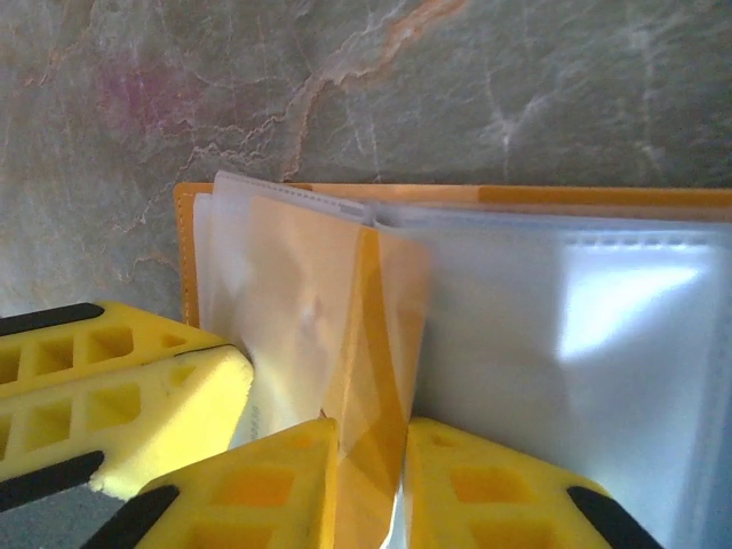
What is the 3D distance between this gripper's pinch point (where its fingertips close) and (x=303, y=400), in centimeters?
2.0

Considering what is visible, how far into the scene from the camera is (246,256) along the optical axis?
0.11m

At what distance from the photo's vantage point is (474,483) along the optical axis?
0.232 ft

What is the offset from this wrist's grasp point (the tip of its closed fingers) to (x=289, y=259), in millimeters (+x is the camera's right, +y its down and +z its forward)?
(-19, -38, 8)

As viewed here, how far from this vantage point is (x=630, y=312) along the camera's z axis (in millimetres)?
60

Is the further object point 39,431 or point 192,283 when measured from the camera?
point 192,283

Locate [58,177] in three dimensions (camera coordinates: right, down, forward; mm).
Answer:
(-155, -46, 220)

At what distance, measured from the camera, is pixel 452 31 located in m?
0.08

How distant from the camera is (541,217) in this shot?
2.64 inches

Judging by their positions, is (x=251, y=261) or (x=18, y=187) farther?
(x=18, y=187)

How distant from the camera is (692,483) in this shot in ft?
0.20

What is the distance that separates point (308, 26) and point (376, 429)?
8.6cm

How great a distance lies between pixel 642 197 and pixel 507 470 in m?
0.04

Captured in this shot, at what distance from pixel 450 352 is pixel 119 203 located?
0.16 metres

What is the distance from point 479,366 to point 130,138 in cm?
15.1

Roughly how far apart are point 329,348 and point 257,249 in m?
0.03

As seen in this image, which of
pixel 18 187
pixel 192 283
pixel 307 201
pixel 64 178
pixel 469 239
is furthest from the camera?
pixel 18 187

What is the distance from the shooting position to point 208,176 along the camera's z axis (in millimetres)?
133

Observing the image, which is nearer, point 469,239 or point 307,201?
point 469,239

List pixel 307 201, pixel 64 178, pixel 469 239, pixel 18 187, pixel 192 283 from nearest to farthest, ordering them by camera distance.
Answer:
pixel 469 239 < pixel 307 201 < pixel 192 283 < pixel 64 178 < pixel 18 187

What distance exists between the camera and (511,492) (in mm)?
68

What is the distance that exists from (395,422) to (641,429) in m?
0.04

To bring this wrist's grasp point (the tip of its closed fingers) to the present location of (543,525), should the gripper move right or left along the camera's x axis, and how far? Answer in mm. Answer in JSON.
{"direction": "right", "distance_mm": 22}

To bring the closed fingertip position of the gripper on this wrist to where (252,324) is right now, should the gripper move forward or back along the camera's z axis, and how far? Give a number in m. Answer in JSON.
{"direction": "forward", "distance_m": 0.021}

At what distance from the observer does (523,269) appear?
67 mm

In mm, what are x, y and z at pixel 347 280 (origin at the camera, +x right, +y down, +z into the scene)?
(-5, 2, 88)

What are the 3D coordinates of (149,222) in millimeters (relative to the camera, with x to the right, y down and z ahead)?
(-82, -18, 164)
